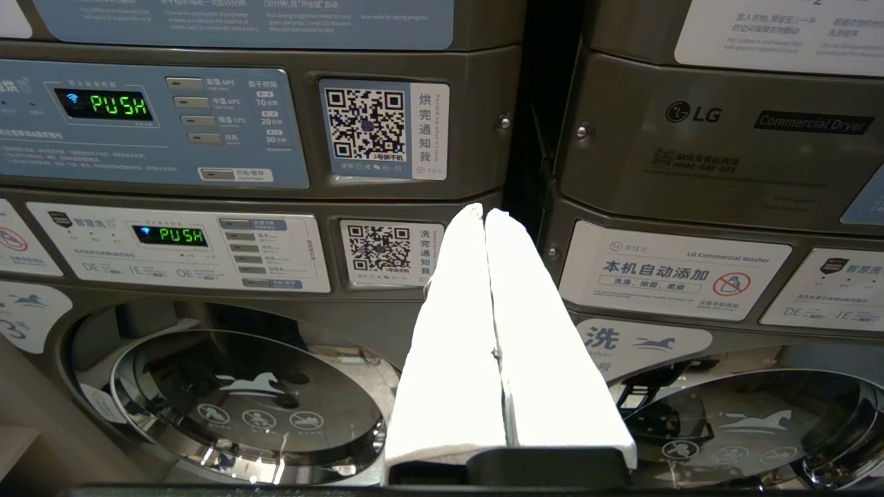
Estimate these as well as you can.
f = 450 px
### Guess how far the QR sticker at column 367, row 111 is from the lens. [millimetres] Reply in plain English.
In this image, the depth of the QR sticker at column 367, row 111 is roughly 354 mm.

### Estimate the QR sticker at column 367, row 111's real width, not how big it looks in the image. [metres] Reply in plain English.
The QR sticker at column 367, row 111 has a width of 0.061 m.

